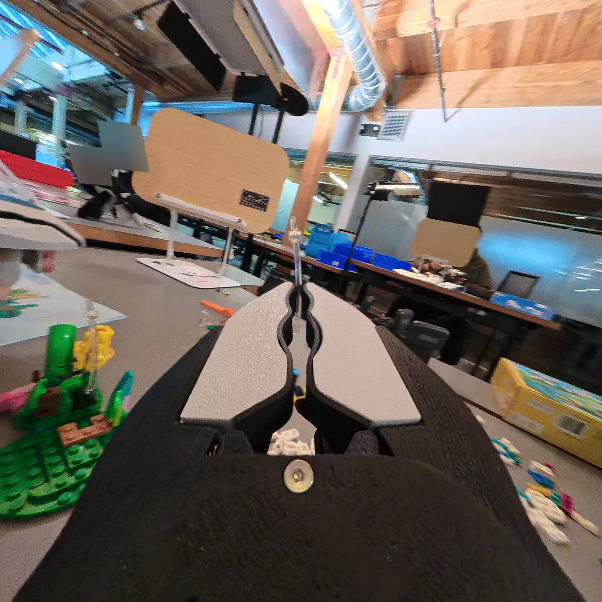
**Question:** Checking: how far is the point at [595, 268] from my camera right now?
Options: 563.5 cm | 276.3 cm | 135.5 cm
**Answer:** 276.3 cm

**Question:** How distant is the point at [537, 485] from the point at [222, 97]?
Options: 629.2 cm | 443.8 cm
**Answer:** 629.2 cm

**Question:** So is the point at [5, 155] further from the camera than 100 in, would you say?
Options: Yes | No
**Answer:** No

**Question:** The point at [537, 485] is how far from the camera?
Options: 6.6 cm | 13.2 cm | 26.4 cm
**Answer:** 26.4 cm

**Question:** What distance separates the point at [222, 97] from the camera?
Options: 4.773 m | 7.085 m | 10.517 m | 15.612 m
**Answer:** 4.773 m

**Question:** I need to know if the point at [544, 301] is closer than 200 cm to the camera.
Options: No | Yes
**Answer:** No

